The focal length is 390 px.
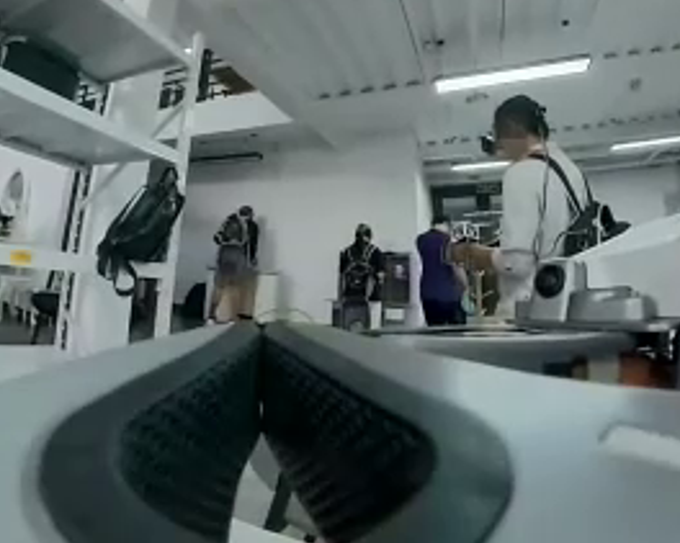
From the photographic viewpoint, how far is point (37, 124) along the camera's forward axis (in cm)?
101.2

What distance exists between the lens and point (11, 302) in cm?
318.6

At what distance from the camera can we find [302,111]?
4264 millimetres

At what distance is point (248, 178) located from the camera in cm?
569.2

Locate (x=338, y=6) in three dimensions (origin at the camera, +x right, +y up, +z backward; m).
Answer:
(0.068, 2.064, -2.609)

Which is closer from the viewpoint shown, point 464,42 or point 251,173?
point 464,42

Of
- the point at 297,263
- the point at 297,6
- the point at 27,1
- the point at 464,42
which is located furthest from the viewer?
the point at 297,263

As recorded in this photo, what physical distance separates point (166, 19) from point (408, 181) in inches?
165.84

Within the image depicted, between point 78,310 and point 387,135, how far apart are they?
490.1cm

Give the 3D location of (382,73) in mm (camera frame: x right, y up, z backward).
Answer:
(519, 2042, -3771)

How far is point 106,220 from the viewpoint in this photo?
1695 millimetres

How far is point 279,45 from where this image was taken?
123.33 inches

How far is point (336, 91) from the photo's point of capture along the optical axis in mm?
4193

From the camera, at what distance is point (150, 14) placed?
167.8 centimetres

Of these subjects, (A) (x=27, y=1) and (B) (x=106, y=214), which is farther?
(B) (x=106, y=214)

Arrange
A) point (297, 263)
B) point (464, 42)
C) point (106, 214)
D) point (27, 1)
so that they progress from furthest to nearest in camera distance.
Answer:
point (297, 263) → point (464, 42) → point (106, 214) → point (27, 1)

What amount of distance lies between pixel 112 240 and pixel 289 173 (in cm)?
464.5

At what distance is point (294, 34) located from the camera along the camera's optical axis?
2975 mm

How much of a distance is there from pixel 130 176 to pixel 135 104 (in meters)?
0.392

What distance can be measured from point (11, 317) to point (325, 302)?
3756 mm

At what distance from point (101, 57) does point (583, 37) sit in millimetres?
3946

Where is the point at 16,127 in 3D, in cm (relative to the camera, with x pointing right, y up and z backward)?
(-117.9, 45.5, -104.8)

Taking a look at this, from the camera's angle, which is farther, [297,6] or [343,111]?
[343,111]
